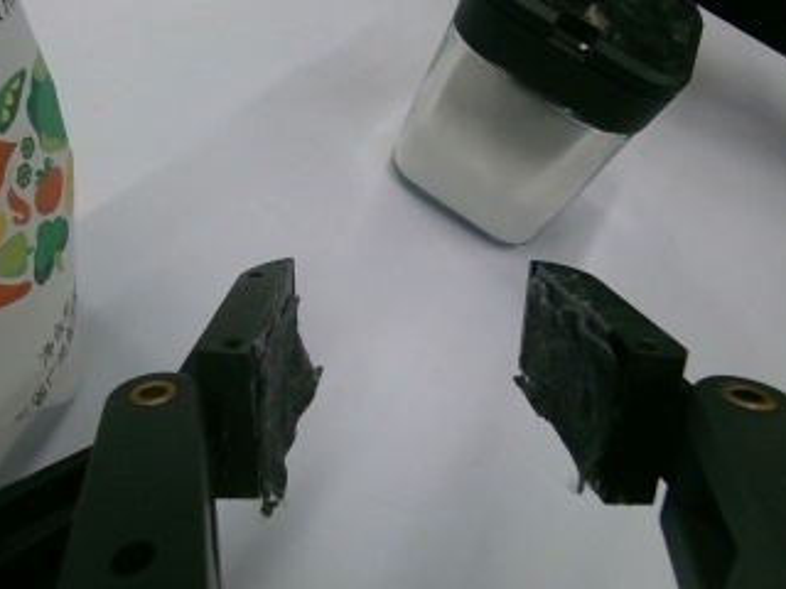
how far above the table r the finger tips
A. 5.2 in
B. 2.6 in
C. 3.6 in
B.

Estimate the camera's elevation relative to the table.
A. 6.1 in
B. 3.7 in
A.

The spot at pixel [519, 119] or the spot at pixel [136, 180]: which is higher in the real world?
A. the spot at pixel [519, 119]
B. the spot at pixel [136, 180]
A.

